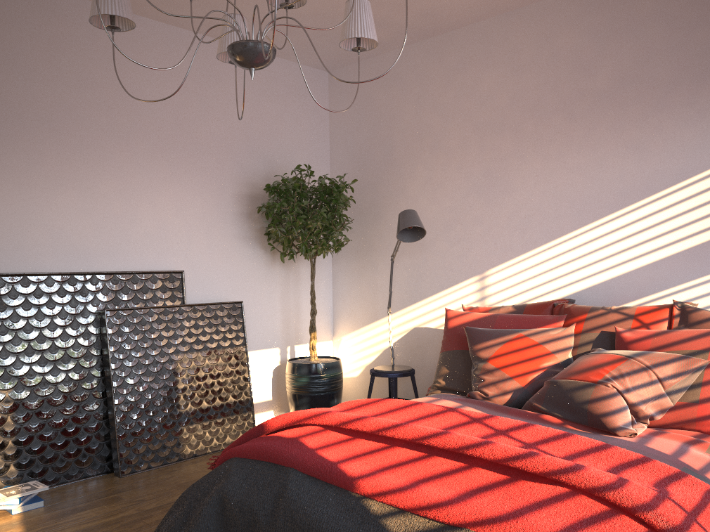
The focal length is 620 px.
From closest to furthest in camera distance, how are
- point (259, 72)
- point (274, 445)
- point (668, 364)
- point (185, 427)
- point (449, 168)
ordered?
point (274, 445) → point (668, 364) → point (185, 427) → point (449, 168) → point (259, 72)

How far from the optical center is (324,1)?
158 inches

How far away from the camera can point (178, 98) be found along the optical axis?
436 cm

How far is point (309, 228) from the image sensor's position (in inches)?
185

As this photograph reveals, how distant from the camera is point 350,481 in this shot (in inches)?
84.6

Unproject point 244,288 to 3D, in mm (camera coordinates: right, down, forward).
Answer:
(-840, 172, 4720)

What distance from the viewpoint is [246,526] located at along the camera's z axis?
2336 mm

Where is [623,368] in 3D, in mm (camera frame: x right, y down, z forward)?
(1196, 458, 2758)

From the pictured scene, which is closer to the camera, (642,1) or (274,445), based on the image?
(274,445)

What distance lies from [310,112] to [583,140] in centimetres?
230

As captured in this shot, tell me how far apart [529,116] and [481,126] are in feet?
1.20

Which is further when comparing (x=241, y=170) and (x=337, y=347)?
(x=337, y=347)

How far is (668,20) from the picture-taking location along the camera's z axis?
353cm

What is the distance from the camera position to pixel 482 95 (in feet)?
14.3

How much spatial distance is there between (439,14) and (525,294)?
1.95 m

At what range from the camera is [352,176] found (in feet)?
17.1

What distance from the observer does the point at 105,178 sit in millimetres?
3968

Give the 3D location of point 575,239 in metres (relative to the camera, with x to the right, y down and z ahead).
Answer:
(1.37, -0.16, 3.89)

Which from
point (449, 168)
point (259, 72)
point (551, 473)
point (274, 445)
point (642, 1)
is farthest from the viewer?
point (259, 72)

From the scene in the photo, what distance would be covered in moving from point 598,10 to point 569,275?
5.20ft

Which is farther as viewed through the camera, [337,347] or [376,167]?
[337,347]

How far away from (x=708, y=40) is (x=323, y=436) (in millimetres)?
2900

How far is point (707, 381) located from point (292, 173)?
3.07m
